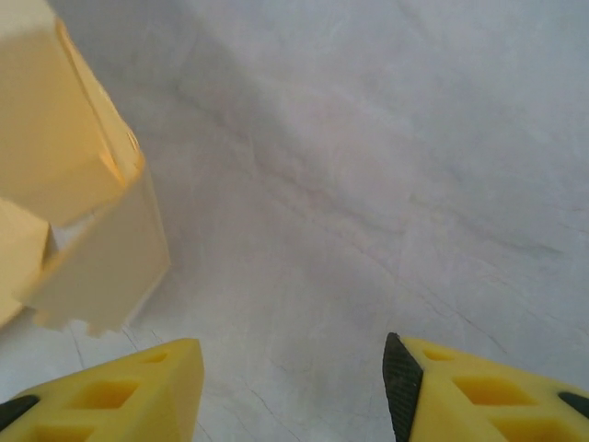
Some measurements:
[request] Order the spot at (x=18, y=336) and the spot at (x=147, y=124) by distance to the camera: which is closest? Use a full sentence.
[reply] Comparing how far the spot at (x=18, y=336) and the spot at (x=147, y=124) are from the camera, the nearer is the spot at (x=18, y=336).
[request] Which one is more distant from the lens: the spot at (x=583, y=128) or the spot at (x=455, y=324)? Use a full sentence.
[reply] Checking the spot at (x=583, y=128) against the spot at (x=455, y=324), the farther from the camera turns out to be the spot at (x=583, y=128).
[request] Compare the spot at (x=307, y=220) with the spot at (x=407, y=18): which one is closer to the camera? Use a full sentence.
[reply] In the depth comparison of the spot at (x=307, y=220) and the spot at (x=407, y=18), the closer one is the spot at (x=307, y=220).
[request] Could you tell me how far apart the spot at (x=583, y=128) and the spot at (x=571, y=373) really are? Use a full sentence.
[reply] As the crow flies, the spot at (x=583, y=128) to the spot at (x=571, y=373) is 15.7 centimeters.
